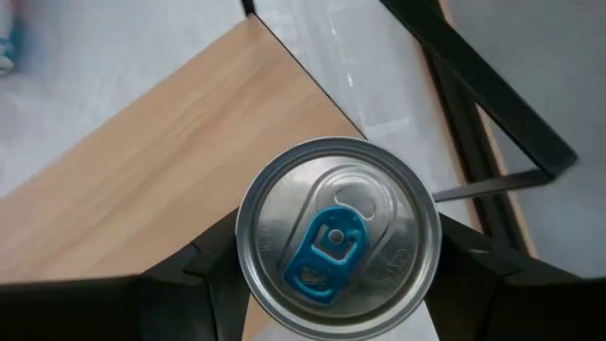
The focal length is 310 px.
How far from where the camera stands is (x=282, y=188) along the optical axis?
3.22 inches

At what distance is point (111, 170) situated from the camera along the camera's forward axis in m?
0.230

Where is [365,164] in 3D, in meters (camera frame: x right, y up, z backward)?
(0.017, 0.001, -0.081)

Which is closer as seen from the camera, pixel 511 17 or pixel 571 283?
pixel 571 283

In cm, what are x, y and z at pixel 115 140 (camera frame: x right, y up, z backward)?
(-14.3, 2.2, -23.4)

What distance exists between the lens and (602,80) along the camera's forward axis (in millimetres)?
283

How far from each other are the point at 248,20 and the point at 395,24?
14.0cm

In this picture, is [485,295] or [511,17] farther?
[511,17]

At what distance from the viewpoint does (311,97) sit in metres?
0.235

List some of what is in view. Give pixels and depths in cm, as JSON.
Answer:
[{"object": "can", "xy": [338, 232], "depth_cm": 7.8}, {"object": "lid", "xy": [248, 275], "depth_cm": 7.6}]

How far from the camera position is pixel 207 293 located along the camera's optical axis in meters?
0.061

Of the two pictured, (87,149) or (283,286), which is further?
(87,149)

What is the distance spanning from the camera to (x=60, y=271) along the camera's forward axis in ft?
0.718

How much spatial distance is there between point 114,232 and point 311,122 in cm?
16.6

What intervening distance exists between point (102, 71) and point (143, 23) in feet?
0.207

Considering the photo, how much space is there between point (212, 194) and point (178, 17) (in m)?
0.198

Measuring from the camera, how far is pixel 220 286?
0.221ft

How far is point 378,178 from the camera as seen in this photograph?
0.080 metres
